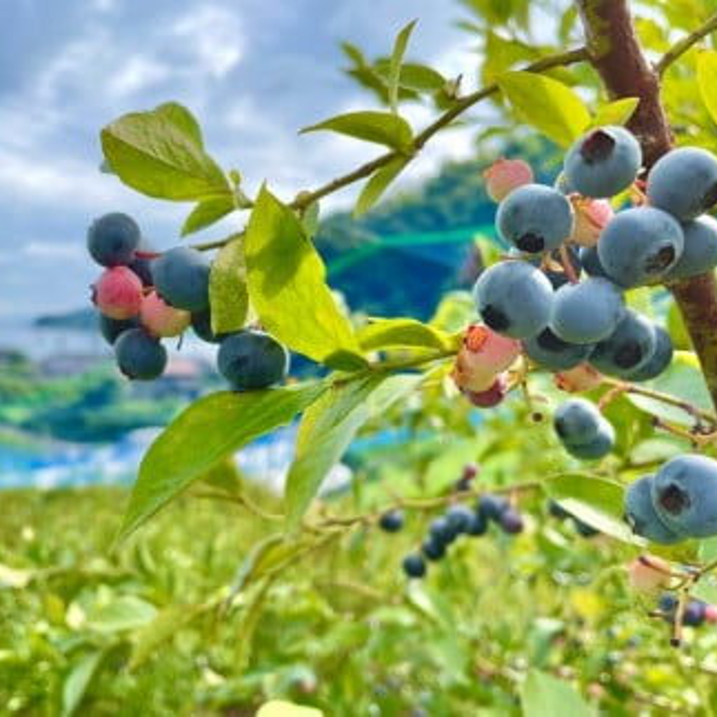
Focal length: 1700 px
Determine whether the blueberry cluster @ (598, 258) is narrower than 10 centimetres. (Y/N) Y.
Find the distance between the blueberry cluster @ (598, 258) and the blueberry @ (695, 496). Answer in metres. ~0.048 metres.
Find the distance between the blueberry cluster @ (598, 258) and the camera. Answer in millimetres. ~310 millimetres.
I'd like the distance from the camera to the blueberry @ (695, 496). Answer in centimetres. ~31.6 centimetres.
